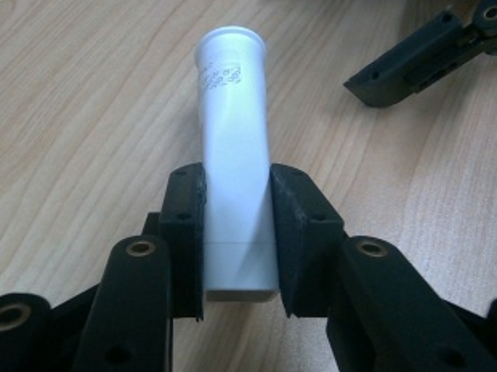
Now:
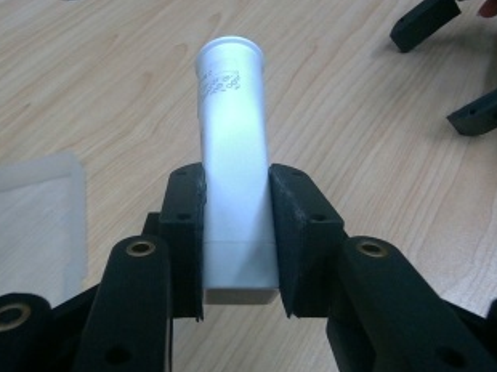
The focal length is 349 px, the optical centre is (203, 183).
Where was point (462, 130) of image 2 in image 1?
[367, 101]
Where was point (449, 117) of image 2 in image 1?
[347, 85]
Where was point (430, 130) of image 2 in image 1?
[328, 103]
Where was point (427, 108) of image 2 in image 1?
[326, 70]
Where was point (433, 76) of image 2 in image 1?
[336, 25]
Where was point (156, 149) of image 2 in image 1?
out of view
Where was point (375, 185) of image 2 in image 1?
hidden
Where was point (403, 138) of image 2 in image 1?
[292, 117]
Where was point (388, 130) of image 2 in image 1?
[273, 106]
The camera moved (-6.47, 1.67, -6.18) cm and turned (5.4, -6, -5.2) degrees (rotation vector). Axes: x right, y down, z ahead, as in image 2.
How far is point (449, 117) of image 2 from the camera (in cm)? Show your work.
In image 1: (347, 85)
Lens distortion: small
Corrected for the turn = (347, 85) rotated by (-5.4, 6, 5.2) degrees = (396, 131)
Parallax in x = 396 - 449 = -53 px
Pixels from centre = 396 - 203 = 193 px
Depth = (focal length × move right - pixels from centre × move ahead) / parallax = (349 × (-6.47) - 193 × (-6.18)) / (-53) = (-2258.03 - (-1192.74)) / (-53) = -1065.29 / (-53) = 20.1 cm
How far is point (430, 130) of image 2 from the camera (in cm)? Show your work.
In image 1: (328, 103)
Lens distortion: small
Corrected for the turn = (328, 103) rotated by (-5.4, 6, 5.2) degrees = (374, 148)
Parallax in x = 374 - 430 = -56 px
Pixels from centre = 374 - 203 = 171 px
Depth = (focal length × move right - pixels from centre × move ahead) / parallax = (349 × (-6.47) - 171 × (-6.18)) / (-56) = (-2258.03 - (-1056.78)) / (-56) = -1201.25 / (-56) = 21.5 cm
